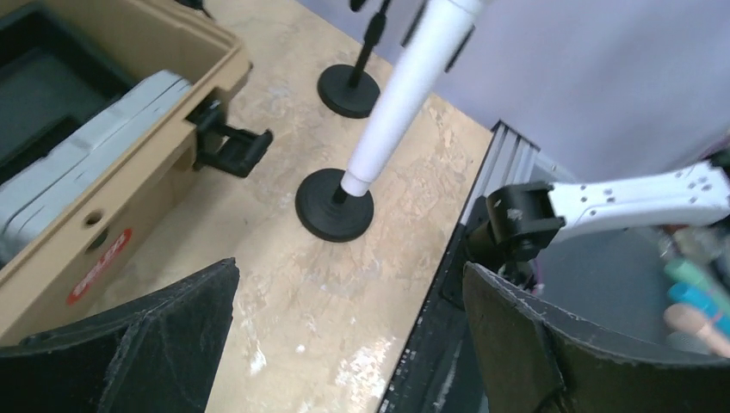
1. Tell me how far into the scene the surface at <109, 189> sits, measured from the camera. I need it in cm. Answer in a sentence.
The surface at <109, 189> appears at a camera distance of 25.6 cm.
2. Looking at this photo, what's the depth of the surface at <535, 45>? I need it in cm. Answer in a sentence.
In this image, the depth of the surface at <535, 45> is roughly 60.8 cm.
3. Of the surface at <429, 68> and the surface at <512, 292>, which sits deeper in the scene? Answer in a sentence.
Out of the surface at <429, 68> and the surface at <512, 292>, the one further from the camera is the surface at <429, 68>.
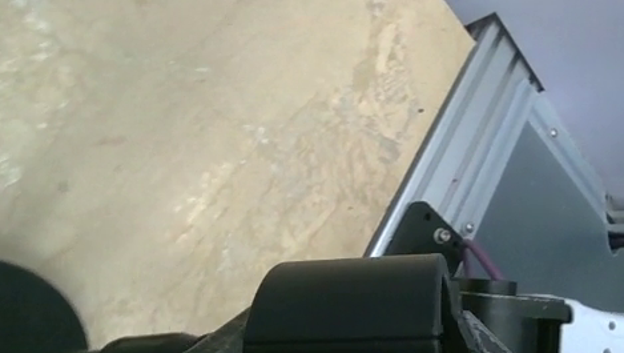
4. Tell me how far into the scene the surface at <11, 263> sits, measured from the camera. I need it in cm. Answer in a sentence.
The surface at <11, 263> appears at a camera distance of 30.4 cm.
5. Looking at this photo, what's the depth of the surface at <566, 315>? I need it in cm. Answer in a sentence.
In this image, the depth of the surface at <566, 315> is roughly 31.4 cm.
6. Of the surface at <459, 36> and the surface at <359, 317>, which sits deeper in the scene? Answer in a sentence.
Out of the surface at <459, 36> and the surface at <359, 317>, the one further from the camera is the surface at <459, 36>.
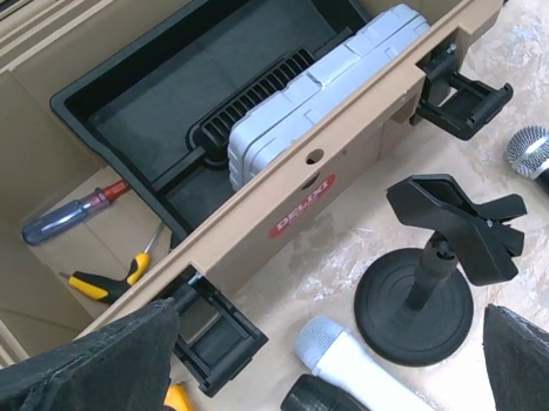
7. Tell me how far into the scene the surface at <104, 376> sits, measured from the camera. I need it in cm. Answer in a sentence.
The surface at <104, 376> appears at a camera distance of 10.7 cm.
8. Looking at this photo, what's the depth of the surface at <433, 137>? I need it in cm. Answer in a sentence.
In this image, the depth of the surface at <433, 137> is roughly 52.4 cm.
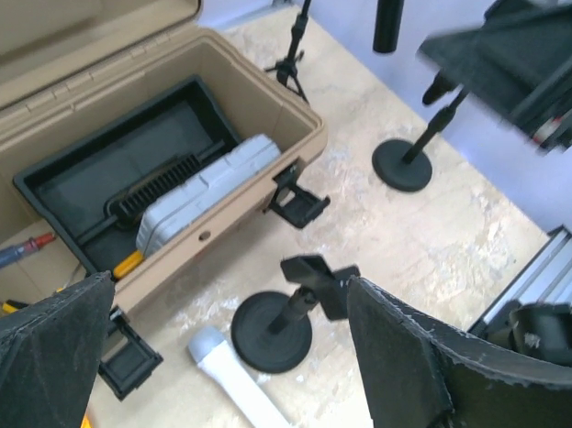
9. Tell me how far into the scene the surface at <84, 246> sits, measured from the camera. I need it in cm. Answer in a sentence.
The surface at <84, 246> appears at a camera distance of 47.3 cm.
10. Looking at this photo, what's the depth of the surface at <152, 38>? I need it in cm. Answer in a sentence.
In this image, the depth of the surface at <152, 38> is roughly 49.2 cm.
